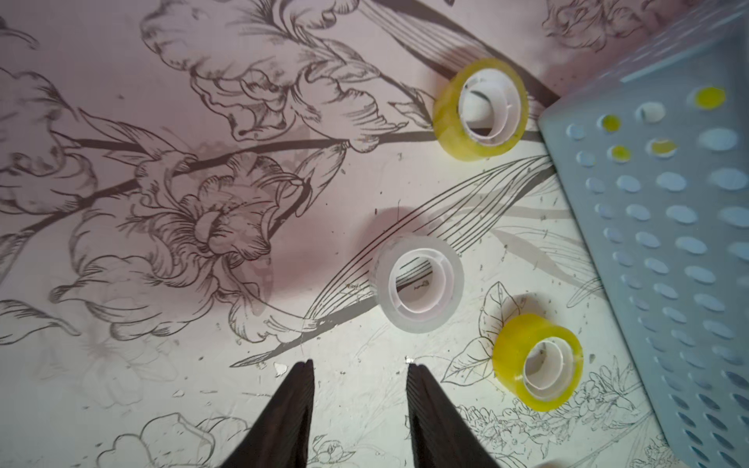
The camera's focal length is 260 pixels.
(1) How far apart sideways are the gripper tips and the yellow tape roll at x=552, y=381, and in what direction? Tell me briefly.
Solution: Looks like 11.7cm to the right.
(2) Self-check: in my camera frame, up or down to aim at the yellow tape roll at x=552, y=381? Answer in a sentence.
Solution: Shift down.
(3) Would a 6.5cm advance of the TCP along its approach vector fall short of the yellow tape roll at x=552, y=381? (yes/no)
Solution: No
